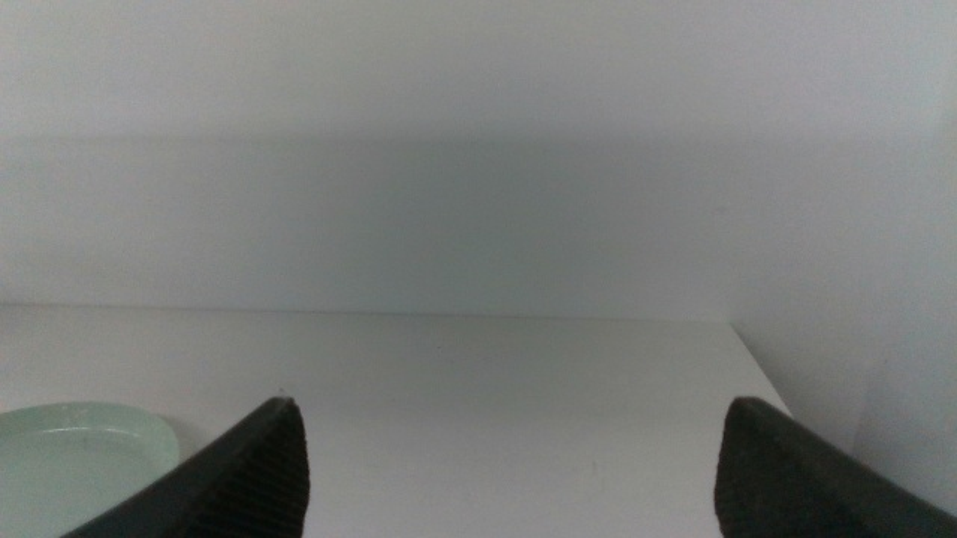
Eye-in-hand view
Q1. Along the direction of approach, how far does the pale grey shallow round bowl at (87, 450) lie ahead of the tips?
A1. ~27.2 cm

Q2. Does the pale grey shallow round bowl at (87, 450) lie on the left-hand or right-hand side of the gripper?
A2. left

